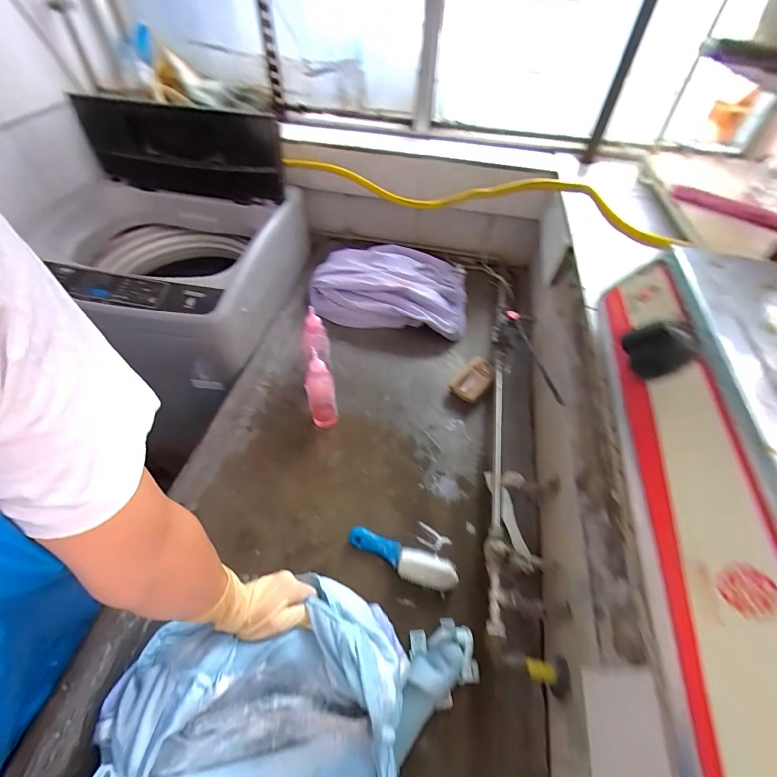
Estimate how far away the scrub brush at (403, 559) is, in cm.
55.4
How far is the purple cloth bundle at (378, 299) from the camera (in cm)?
90.3
